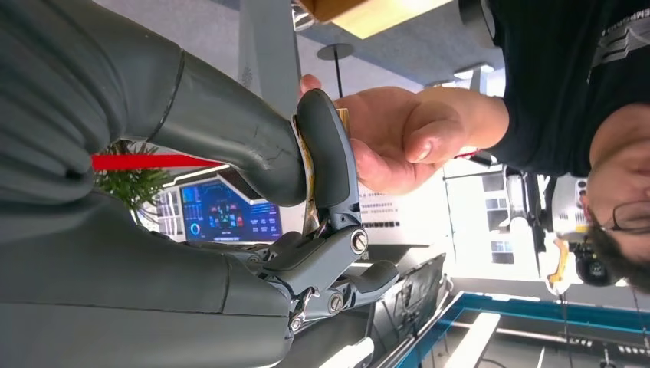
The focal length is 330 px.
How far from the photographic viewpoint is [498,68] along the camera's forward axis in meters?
3.526

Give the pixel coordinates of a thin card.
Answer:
[308,185]
